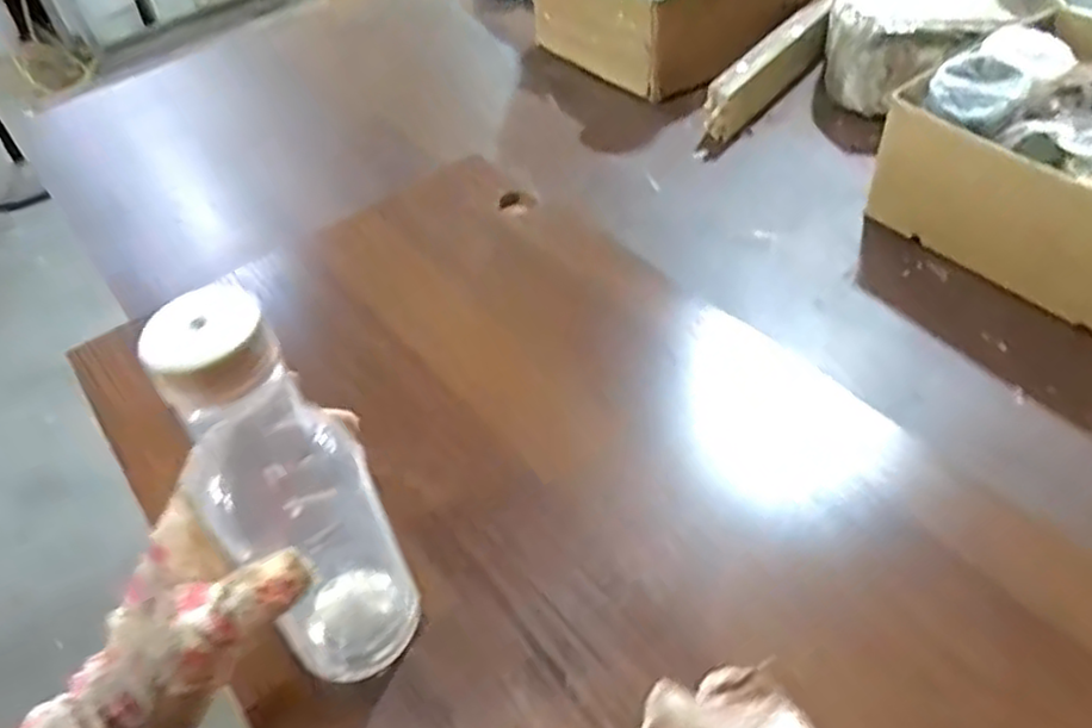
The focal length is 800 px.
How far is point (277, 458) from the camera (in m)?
0.294
